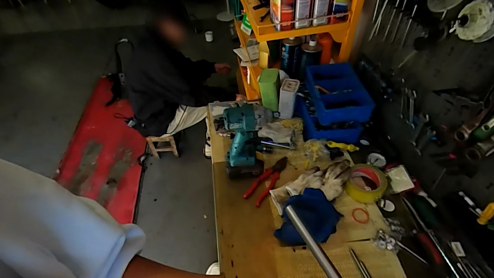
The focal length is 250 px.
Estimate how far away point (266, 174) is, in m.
0.762
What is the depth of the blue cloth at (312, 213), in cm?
64.0
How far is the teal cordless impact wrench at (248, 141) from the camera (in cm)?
70.7
